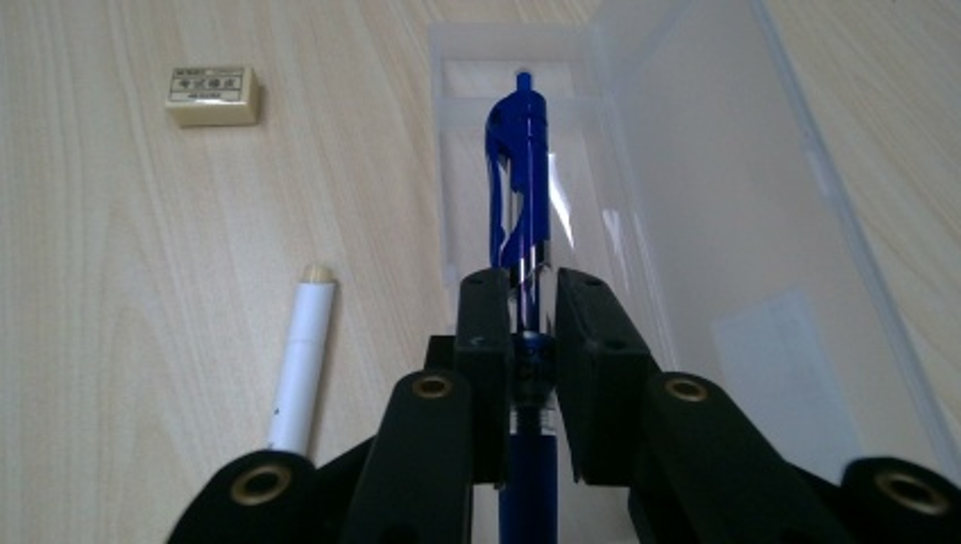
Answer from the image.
Judging by depth from the camera, is the blue ballpoint pen @ <515, 143> farther or closer than the eraser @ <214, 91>? -> closer
On the screen, which way vertically is the white pen @ <291, 422> from the eraser? Up or down? -> down
From the camera's view, to reach the eraser, which way must the blue ballpoint pen @ <515, 143> travel horizontally? -> left
Across the image, toward the white pen @ <291, 422>, which way does the blue ballpoint pen @ <515, 143> need to go? Left or right? -> left
Vertical direction only, in the image: which way is the blue ballpoint pen @ <515, 143> from the white pen @ <291, 422>, up or down? -> up
Does the width of the eraser fall short of 10 millimetres? Write 1 for yes and 0 for no. -> 0
